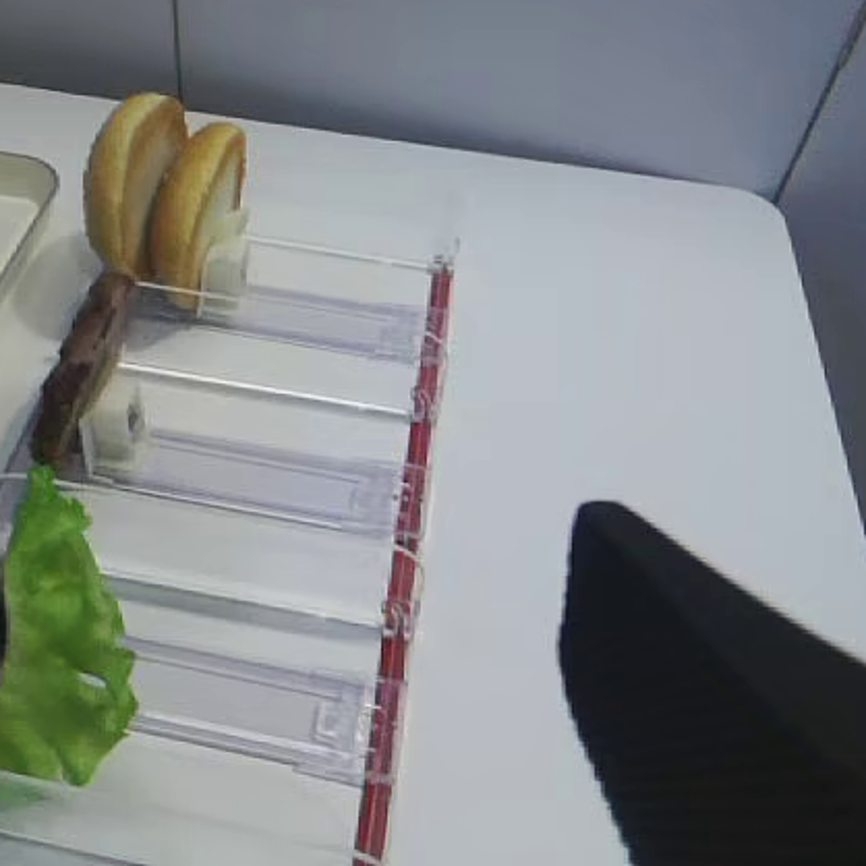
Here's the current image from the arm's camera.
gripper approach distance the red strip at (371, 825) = 16.8 centimeters
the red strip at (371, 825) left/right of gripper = Right
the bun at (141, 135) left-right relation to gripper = Left
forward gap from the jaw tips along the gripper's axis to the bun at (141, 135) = 37.0 centimeters
